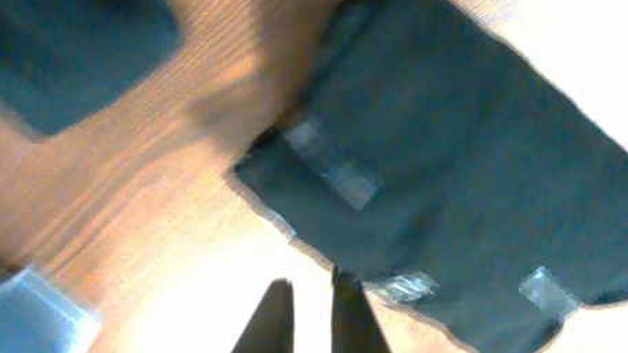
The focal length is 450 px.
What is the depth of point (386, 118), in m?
0.180
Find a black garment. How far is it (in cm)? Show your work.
Position in the image: (501, 190)
Edges: (412, 270), (555, 88)
Size in the image = √((555 − 412)² + (270 − 88)²) = 231 px
Physical size ≈ 9.6 cm
Depth = focal length × physical size / size in the image = 450 × 9.6 / 231 = 18.7 cm
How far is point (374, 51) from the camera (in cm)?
17.4
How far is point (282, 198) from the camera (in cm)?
19.6
